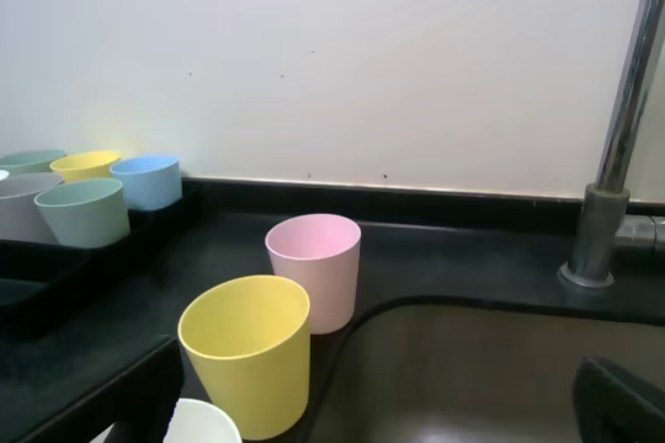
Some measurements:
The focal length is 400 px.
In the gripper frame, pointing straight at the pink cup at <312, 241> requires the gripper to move down.
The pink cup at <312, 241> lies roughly 10 in from the fingertips.
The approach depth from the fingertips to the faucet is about 9 in.
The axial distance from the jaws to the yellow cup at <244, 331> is 5 in.
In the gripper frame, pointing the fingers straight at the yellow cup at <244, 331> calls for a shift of 4 in to the left and 5 in down.
